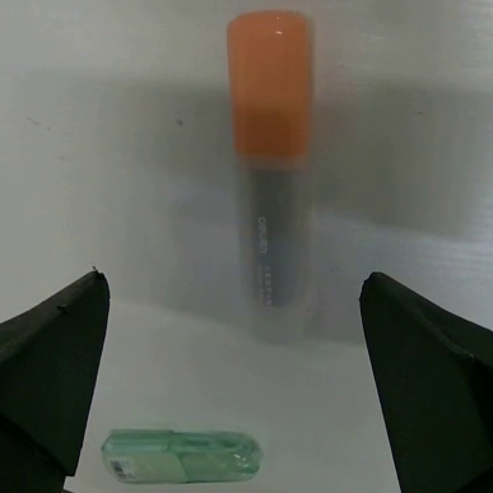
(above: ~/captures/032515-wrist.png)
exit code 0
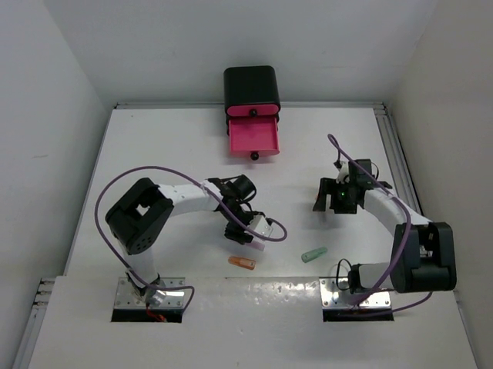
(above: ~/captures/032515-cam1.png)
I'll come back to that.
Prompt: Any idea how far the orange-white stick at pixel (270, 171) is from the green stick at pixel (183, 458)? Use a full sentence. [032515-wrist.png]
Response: The distance from the orange-white stick at pixel (270, 171) to the green stick at pixel (183, 458) is 15.4 centimeters.

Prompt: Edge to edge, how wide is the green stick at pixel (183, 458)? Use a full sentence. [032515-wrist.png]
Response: Side to side, the width of the green stick at pixel (183, 458) is about 2.6 centimeters.

